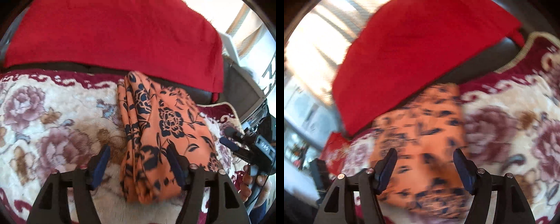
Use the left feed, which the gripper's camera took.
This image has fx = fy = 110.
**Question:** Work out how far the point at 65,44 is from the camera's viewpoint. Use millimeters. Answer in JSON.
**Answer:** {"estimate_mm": 218}

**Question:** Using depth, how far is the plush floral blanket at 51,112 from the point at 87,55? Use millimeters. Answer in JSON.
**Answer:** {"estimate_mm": 205}

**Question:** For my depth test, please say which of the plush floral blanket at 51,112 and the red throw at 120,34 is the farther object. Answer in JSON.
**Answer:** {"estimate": "red throw"}

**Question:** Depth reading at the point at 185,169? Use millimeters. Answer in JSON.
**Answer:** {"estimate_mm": 68}

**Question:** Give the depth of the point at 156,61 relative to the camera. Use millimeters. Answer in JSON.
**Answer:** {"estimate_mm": 331}

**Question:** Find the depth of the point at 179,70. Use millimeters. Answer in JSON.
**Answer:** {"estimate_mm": 365}

